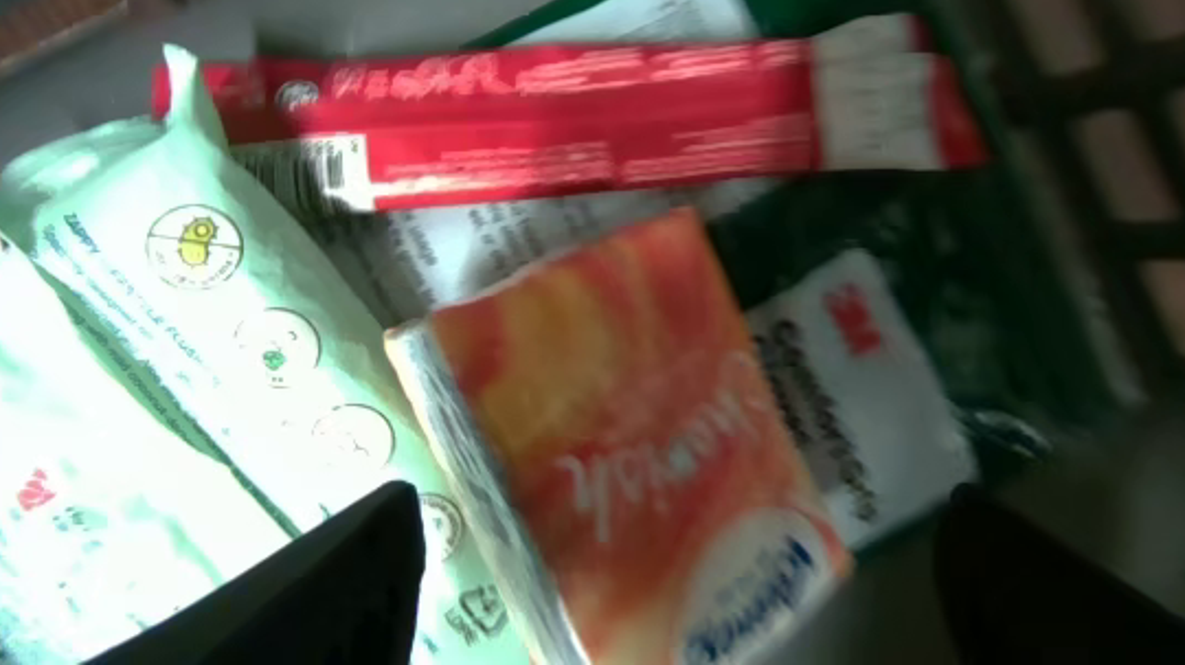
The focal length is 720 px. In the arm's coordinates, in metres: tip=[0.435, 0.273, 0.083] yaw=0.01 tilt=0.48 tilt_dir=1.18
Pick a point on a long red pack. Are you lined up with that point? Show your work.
Long red pack: at (582, 106)
Spot straight below the gripper: (656, 500)
Gap right in the image: about -0.009 m
Gap up in the image: about 0.062 m
Image right, in the arm's axes = (cos(yaw), sin(yaw)) = (cos(0.01), sin(0.01)) = (1.000, 0.010)
Image up, in the arm's axes = (-sin(yaw), cos(yaw)) = (-0.010, 1.000)
Move = gap right * image right + gap up * image up = -0.009 * (1.000, 0.010) + 0.062 * (-0.010, 1.000) = (-0.010, 0.062) m
Goal = tip + move = (0.435, 0.273) + (-0.010, 0.062) = (0.425, 0.335) m
Length of the move = sqrt((-0.010)^2 + 0.062^2) = 0.063 m
Lined up (within 0.02 m)? 0.063 >= 0.02, so no
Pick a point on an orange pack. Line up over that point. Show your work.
Orange pack: at (624, 422)
Spot straight below the gripper: (656, 500)
Gap right in the image: about -0.005 m
Gap up in the image: about 0.011 m
Image right, in the arm's axes = (cos(yaw), sin(yaw)) = (cos(0.01), sin(0.01)) = (1.000, 0.010)
Image up, in the arm's axes = (-sin(yaw), cos(yaw)) = (-0.010, 1.000)
Move = gap right * image right + gap up * image up = -0.005 * (1.000, 0.010) + 0.011 * (-0.010, 1.000) = (-0.005, 0.011) m
Goal = tip + move = (0.435, 0.273) + (-0.005, 0.011) = (0.430, 0.284) m
Length of the move = sqrt((-0.005)^2 + 0.011^2) = 0.012 m
Lined up to begin with (within 0.02 m)? 0.012 < 0.02, so yes
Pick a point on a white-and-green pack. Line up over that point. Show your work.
White-and-green pack: at (165, 358)
Spot straight below the gripper: (656, 500)
Gap right in the image: about -0.074 m
Gap up in the image: about 0.019 m
Image right, in the arm's axes = (cos(yaw), sin(yaw)) = (cos(0.01), sin(0.01)) = (1.000, 0.010)
Image up, in the arm's axes = (-sin(yaw), cos(yaw)) = (-0.010, 1.000)
Move = gap right * image right + gap up * image up = -0.074 * (1.000, 0.010) + 0.019 * (-0.010, 1.000) = (-0.074, 0.018) m
Goal = tip + move = (0.435, 0.273) + (-0.074, 0.018) = (0.361, 0.291) m
Length of the move = sqrt((-0.074)^2 + 0.018^2) = 0.076 m
Lined up to begin with (within 0.02 m)? 0.076 >= 0.02, so no
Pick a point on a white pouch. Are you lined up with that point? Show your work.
White pouch: at (297, 347)
Spot straight below the gripper: (656, 500)
Gap right in the image: about -0.055 m
Gap up in the image: about 0.021 m
Image right, in the arm's axes = (cos(yaw), sin(yaw)) = (cos(0.01), sin(0.01)) = (1.000, 0.010)
Image up, in the arm's axes = (-sin(yaw), cos(yaw)) = (-0.010, 1.000)
Move = gap right * image right + gap up * image up = -0.055 * (1.000, 0.010) + 0.021 * (-0.010, 1.000) = (-0.055, 0.020) m
Goal = tip + move = (0.435, 0.273) + (-0.055, 0.020) = (0.380, 0.293) m
Length of the move = sqrt((-0.055)^2 + 0.020^2) = 0.059 m
Lined up (within 0.02 m)? 0.059 >= 0.02, so no
